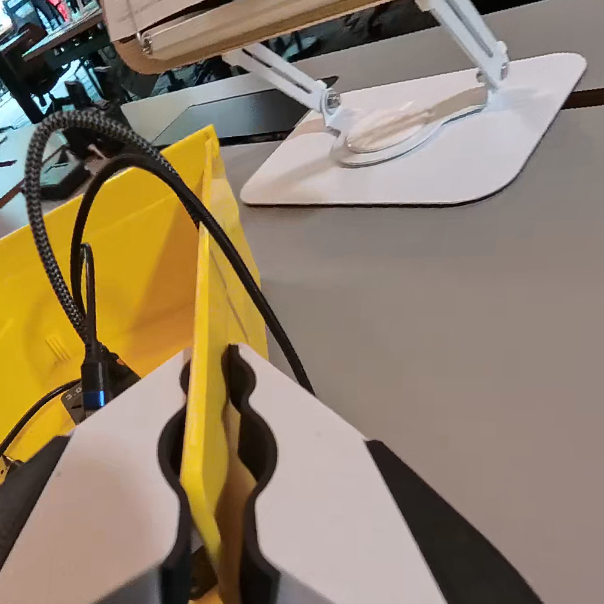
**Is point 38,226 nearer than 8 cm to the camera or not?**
No.

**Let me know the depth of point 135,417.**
It's roughly 9.2 cm from the lens.

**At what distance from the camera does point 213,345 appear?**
Depth: 12.9 cm.

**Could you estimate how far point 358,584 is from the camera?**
Maybe 6.3 cm.

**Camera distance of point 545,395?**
Point 545,395 sits about 21.8 cm away.

